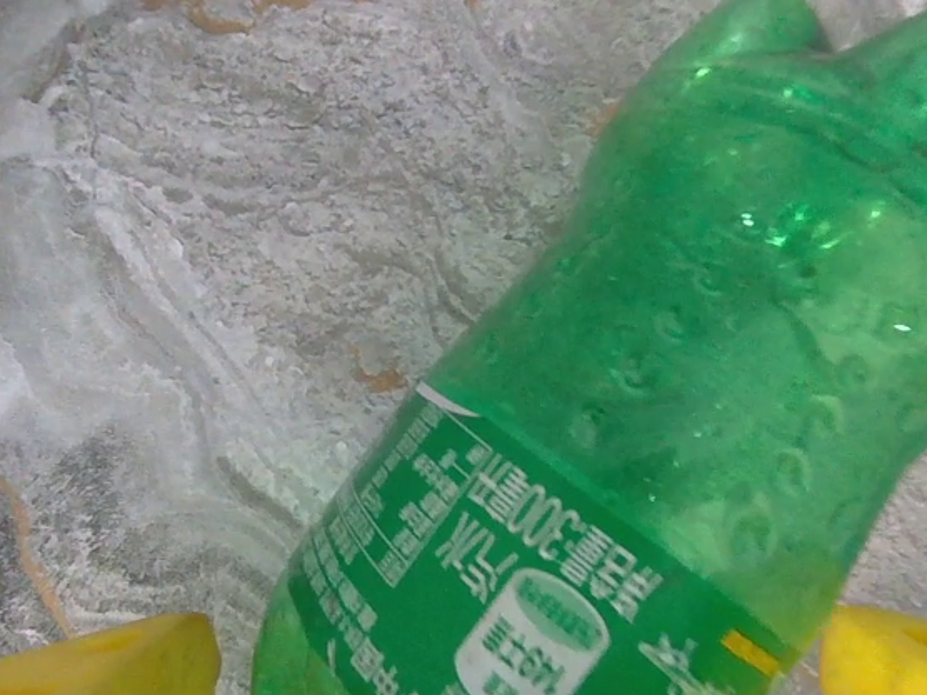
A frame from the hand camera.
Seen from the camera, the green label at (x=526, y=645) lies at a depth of 6 cm.
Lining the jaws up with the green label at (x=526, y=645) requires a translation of 0 cm to the right and 2 cm up.
